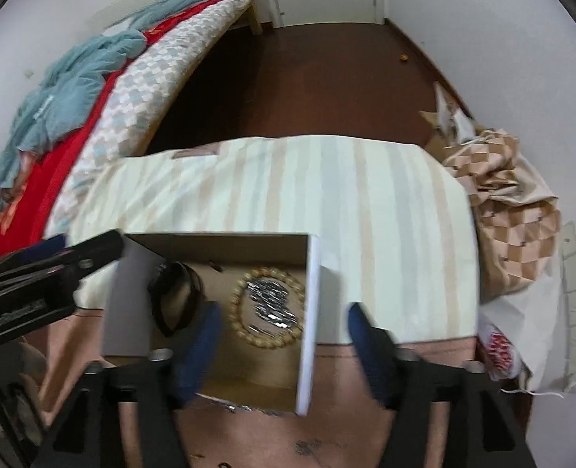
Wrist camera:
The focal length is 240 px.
the spot at 95,334 camera distance: 8.8 in
distance camera to the spot at 300,429: 6.5 in
the spot at 443,129-the spot at 288,430 closer to camera: The spot at 288,430
more distant of the spot at 268,437 / the spot at 310,103: The spot at 310,103
the spot at 424,373 depth (from camera): 2.5 in
distance between the spot at 424,373 and the spot at 268,437: 7.1 in
range the spot at 310,103 to the spot at 300,429: 43.8 in
real distance the spot at 443,129 to the spot at 95,334: 35.1 in
